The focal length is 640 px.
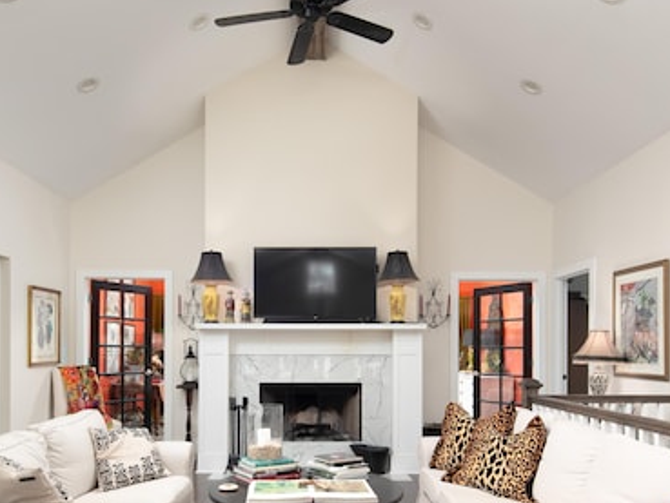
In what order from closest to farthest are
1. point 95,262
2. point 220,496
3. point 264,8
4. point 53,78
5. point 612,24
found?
1. point 220,496
2. point 612,24
3. point 53,78
4. point 264,8
5. point 95,262

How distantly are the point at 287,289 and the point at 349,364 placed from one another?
931 mm

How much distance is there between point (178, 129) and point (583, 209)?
4066 millimetres

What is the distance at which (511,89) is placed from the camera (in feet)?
16.7

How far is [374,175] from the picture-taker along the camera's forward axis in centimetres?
627

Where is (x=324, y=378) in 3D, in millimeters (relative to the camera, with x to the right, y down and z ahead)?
(-108, 1224, 6032)

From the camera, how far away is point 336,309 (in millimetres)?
6011

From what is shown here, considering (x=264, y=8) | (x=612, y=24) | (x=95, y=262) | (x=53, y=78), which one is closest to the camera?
(x=612, y=24)

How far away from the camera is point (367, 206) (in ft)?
20.5

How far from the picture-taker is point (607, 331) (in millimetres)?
5134

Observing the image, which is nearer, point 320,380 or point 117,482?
point 117,482

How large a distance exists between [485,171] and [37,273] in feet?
15.1

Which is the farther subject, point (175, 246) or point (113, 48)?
point (175, 246)

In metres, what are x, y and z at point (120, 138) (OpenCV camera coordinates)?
(-2.04, -1.06, 6.05)

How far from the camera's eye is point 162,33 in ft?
16.2

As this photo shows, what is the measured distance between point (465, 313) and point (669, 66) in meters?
4.16

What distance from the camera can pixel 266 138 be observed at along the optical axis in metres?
6.29

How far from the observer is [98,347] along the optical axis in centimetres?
686

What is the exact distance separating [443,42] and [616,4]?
161 cm

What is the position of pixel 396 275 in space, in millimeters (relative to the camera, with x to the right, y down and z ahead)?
(568, 226, 5919)

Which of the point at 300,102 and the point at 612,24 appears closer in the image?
the point at 612,24

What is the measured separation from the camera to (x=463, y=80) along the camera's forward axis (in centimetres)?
542

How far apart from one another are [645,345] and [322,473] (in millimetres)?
2666
